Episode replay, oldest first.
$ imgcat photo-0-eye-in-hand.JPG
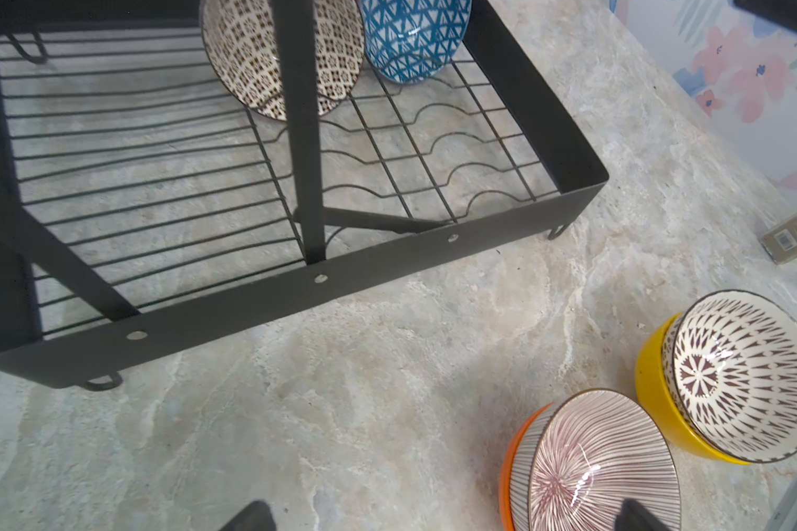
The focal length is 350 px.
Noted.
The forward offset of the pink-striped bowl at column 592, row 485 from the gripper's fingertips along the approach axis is 4.2 inches.
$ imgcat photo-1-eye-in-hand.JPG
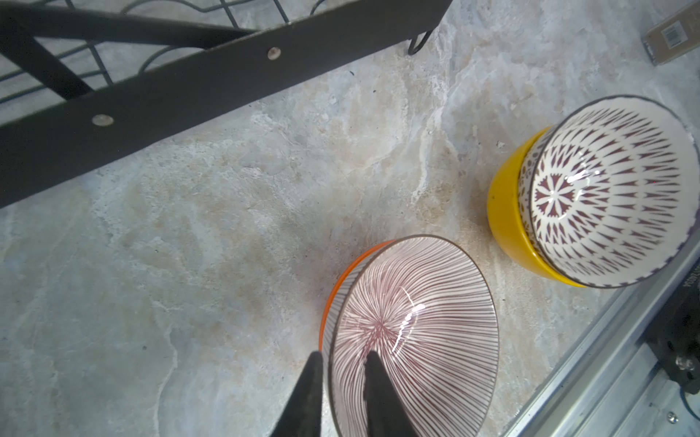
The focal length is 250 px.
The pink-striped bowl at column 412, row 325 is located 3.5 inches from the end effector's fingertips.
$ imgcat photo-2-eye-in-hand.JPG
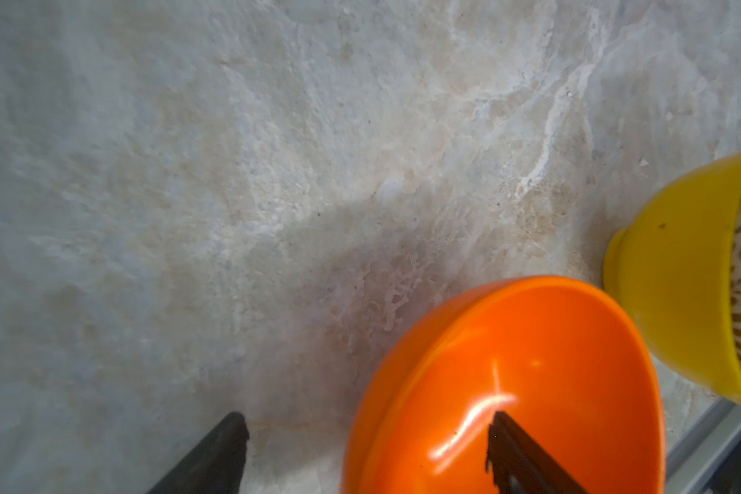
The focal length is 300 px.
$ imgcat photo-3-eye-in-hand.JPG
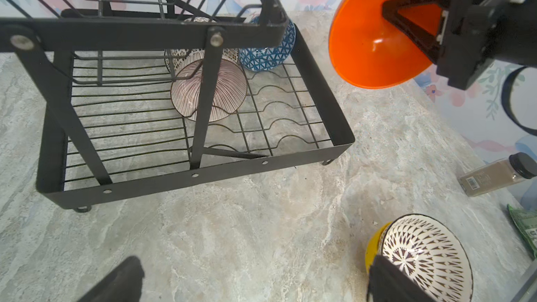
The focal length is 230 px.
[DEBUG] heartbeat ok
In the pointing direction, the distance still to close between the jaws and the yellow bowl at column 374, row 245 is 6.1 inches.
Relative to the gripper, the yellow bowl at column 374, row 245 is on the right.
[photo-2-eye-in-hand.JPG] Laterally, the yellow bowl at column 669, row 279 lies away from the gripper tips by 5.2 inches to the right.
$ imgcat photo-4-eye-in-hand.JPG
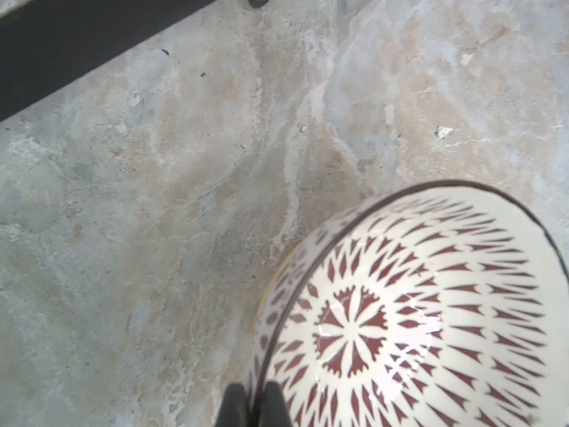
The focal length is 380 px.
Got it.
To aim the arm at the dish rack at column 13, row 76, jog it 3.8 inches to the left and 2.2 inches up.
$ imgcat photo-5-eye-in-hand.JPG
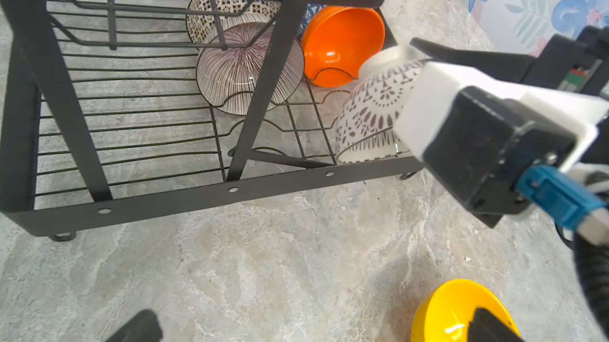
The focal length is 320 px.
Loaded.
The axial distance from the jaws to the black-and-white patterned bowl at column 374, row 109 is 4.8 inches.
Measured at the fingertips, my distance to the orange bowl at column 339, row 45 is 14.7 inches.
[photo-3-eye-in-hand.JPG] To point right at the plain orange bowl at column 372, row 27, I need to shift 5.0 inches to the right and 2.7 inches up.
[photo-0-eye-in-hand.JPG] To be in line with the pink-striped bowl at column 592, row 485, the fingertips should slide 4.1 inches to the right.
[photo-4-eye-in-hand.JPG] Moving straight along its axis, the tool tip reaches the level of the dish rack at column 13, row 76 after 3.9 inches.
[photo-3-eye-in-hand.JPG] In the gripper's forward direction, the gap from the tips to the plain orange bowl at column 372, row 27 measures 8.1 inches.
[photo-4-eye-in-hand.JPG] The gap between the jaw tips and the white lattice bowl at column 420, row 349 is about 3.2 inches.
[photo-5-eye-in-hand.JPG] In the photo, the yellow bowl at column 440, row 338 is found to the right of the gripper.
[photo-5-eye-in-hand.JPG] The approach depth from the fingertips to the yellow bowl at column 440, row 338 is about 5.5 inches.
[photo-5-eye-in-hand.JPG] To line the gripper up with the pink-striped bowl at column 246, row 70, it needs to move 3.0 inches to the left.
